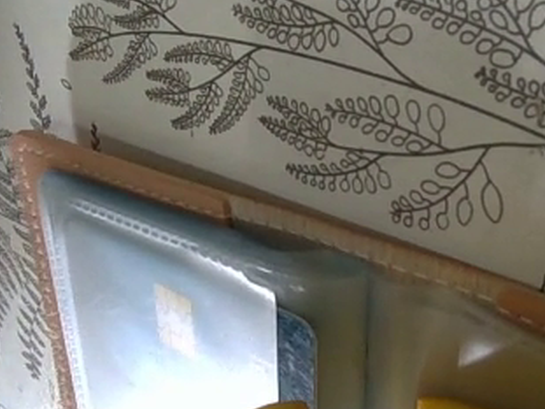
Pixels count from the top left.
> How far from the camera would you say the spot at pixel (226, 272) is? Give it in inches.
3.8 inches.
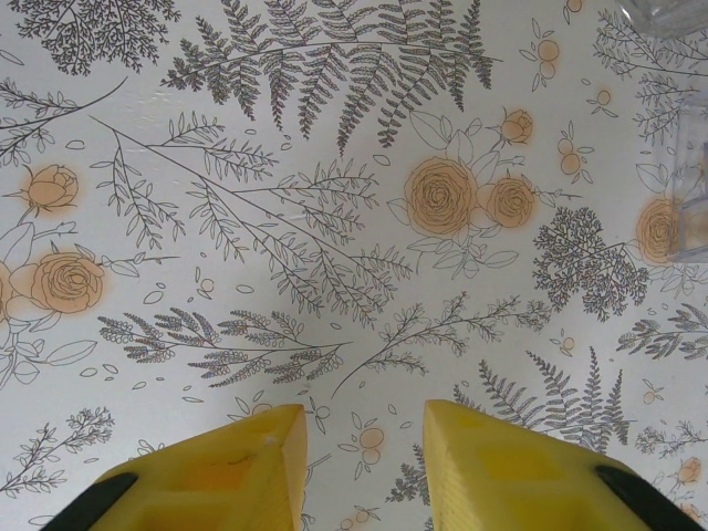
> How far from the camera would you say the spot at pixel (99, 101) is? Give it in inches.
7.0 inches.
